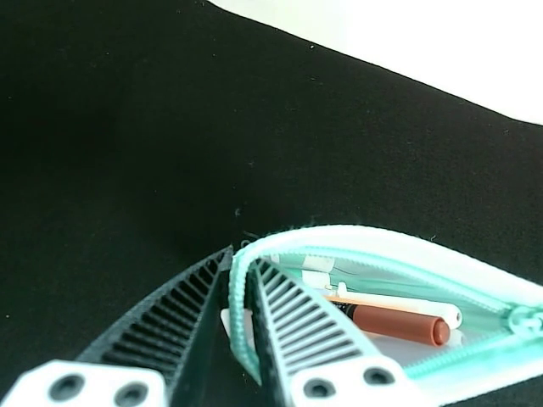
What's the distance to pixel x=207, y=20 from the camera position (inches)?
12.3 inches

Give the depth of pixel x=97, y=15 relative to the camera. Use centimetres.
29.4 centimetres

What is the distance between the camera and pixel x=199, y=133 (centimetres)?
29.3 centimetres

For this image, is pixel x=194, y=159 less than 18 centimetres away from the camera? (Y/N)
N

